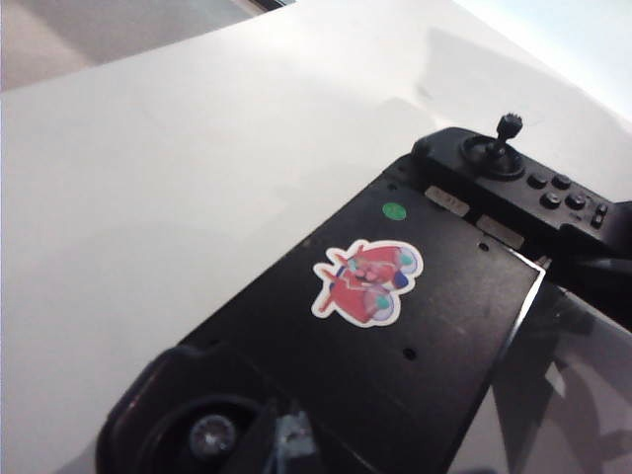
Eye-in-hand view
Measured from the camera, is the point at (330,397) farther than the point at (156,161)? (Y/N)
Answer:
N.
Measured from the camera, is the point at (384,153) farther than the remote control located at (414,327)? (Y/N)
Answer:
Y.
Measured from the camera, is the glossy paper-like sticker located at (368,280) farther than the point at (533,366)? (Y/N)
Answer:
N.
